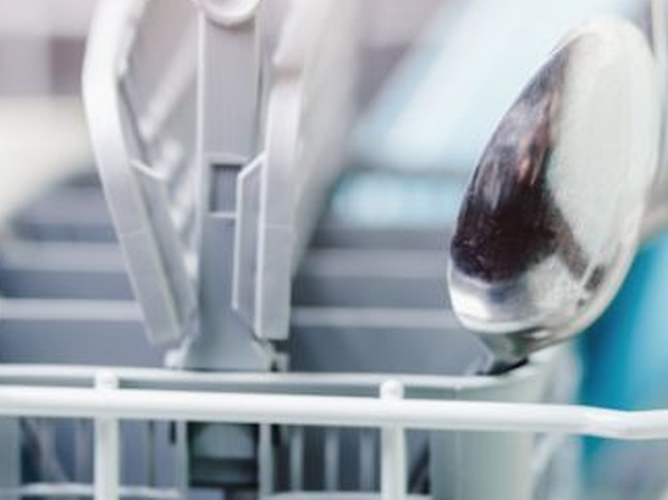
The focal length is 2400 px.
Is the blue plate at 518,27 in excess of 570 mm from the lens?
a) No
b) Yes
b) Yes
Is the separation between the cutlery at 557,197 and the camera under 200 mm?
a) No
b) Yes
a) No
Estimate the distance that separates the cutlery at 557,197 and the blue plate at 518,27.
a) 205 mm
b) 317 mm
b) 317 mm
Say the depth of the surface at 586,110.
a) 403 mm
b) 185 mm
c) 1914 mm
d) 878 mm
a) 403 mm
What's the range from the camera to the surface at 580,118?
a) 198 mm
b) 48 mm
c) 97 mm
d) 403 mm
d) 403 mm
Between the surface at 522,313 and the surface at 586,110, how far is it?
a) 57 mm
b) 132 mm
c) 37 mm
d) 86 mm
c) 37 mm
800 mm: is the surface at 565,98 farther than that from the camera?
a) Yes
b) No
b) No
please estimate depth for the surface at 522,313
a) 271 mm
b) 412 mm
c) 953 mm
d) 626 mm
b) 412 mm
